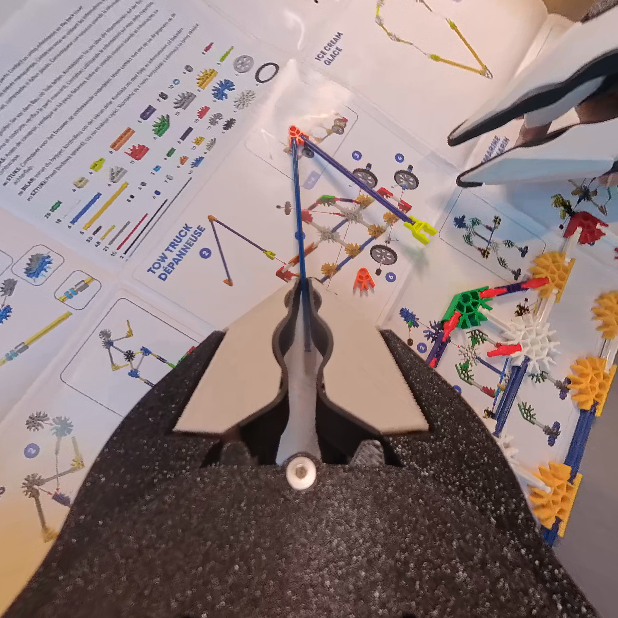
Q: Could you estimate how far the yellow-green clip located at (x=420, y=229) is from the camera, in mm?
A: about 172 mm
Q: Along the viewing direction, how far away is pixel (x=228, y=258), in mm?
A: about 158 mm
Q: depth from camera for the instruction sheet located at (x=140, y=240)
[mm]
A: about 153 mm
